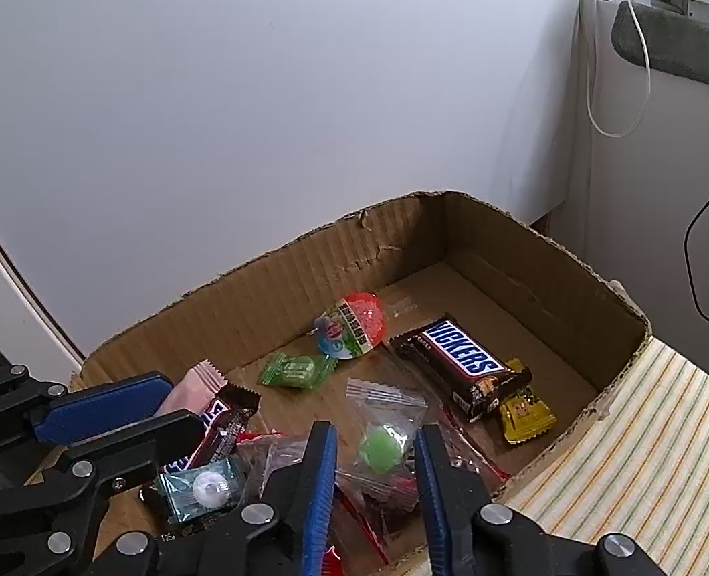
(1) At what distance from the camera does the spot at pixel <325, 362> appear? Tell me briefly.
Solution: In this image, the depth of the spot at pixel <325, 362> is roughly 228 mm.
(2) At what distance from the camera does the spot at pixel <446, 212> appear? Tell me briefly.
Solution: In this image, the depth of the spot at pixel <446, 212> is roughly 261 mm.
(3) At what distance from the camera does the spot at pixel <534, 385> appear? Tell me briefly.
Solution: In this image, the depth of the spot at pixel <534, 385> is roughly 202 mm.
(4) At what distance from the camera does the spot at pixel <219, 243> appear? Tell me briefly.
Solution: In this image, the depth of the spot at pixel <219, 243> is roughly 275 mm.
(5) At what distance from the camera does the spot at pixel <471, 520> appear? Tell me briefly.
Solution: In this image, the depth of the spot at pixel <471, 520> is roughly 69 mm.
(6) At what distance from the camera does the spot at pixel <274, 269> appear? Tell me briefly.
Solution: In this image, the depth of the spot at pixel <274, 269> is roughly 234 mm.
